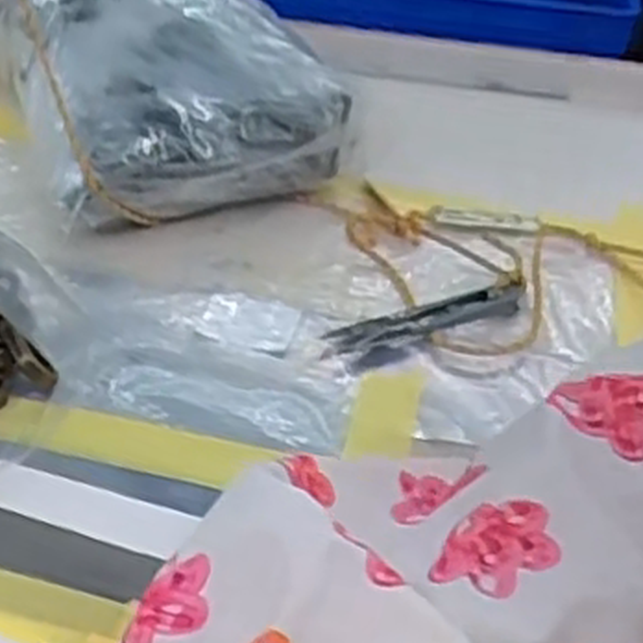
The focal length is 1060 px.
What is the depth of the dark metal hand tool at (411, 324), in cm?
46.0
